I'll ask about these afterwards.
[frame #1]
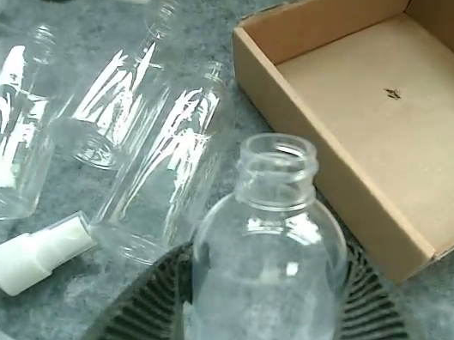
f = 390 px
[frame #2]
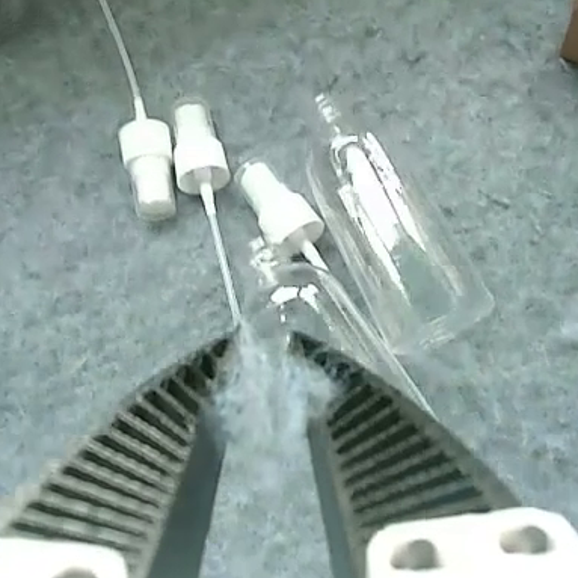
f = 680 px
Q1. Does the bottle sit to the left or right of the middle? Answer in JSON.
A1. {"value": "right"}

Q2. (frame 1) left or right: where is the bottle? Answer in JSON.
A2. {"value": "left"}

